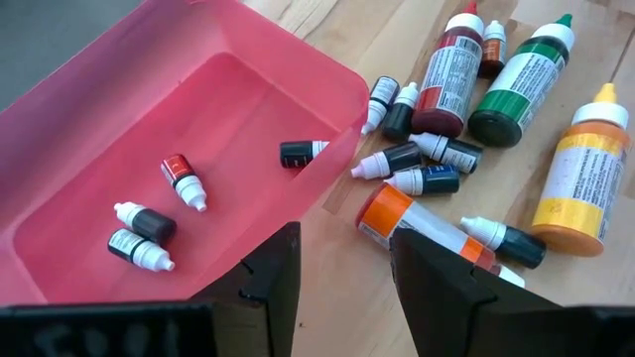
The large orange bottle @ 570,224 is located 0.139 m from the end effector's fingertips.
To bring the tool in line with the pink tray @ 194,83, nudge it left.
Measured in the wrist cam image, the pink tray's vertical distance from the end effector's aim line is 0.040 m up.
From the hand's current position, the red bottle @ 440,117 is to the right.
The approach depth from the fingertips to the red bottle @ 440,117 is about 0.116 m.
To aim directly at the red bottle @ 440,117, the end effector must shift, in its own camera frame, up.
For the fingertips to be even with the pink tray, the arm must advance 0.200 m.
